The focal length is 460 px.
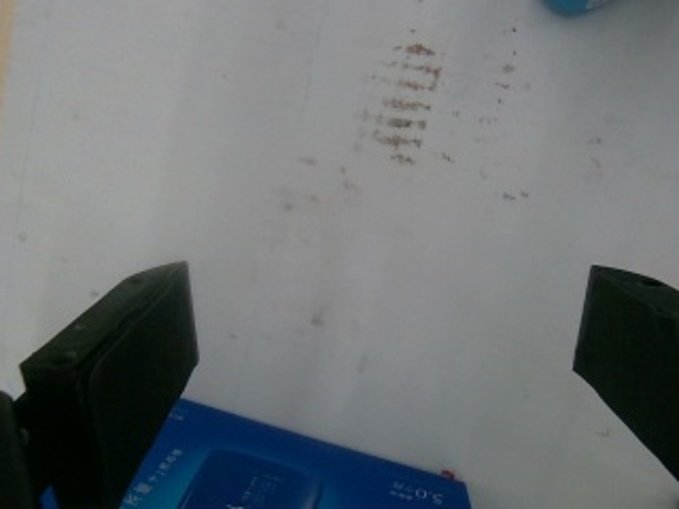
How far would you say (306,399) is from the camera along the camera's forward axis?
299mm

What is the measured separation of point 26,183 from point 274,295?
187mm

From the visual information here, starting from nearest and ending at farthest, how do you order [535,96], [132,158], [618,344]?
[618,344], [535,96], [132,158]

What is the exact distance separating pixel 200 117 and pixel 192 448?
200 mm

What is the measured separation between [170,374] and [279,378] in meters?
0.226

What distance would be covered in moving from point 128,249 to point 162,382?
25.3 cm

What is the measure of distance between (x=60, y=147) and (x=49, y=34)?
0.240ft

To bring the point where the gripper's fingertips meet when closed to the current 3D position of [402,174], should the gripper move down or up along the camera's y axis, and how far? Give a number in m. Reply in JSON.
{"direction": "up", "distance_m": 0.056}

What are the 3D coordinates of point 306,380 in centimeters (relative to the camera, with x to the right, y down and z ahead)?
(-2.1, 8.2, 29.8)

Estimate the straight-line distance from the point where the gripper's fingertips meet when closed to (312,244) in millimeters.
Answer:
179

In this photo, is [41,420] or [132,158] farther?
[132,158]

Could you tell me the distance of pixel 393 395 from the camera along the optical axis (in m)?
0.293

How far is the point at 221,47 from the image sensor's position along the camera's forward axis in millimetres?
287

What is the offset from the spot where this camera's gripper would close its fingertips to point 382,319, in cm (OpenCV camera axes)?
(1.8, 3.3, 17.6)

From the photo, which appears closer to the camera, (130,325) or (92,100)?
(130,325)

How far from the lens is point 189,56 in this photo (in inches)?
11.41

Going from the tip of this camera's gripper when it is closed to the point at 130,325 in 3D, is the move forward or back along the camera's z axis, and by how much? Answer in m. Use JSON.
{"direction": "back", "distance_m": 0.044}

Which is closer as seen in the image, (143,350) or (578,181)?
(143,350)

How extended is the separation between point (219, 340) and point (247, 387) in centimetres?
3.6

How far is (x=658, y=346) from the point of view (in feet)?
0.238

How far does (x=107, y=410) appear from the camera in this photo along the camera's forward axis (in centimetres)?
6.4

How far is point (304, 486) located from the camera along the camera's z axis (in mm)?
249

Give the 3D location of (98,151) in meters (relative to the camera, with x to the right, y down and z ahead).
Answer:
(-0.158, -0.068, 0.302)

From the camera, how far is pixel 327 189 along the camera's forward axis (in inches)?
11.27

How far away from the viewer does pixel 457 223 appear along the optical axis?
280 millimetres

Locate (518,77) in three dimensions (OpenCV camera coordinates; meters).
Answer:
(0.105, -0.104, 0.269)

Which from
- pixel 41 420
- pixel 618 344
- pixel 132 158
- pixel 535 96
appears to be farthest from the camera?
pixel 132 158
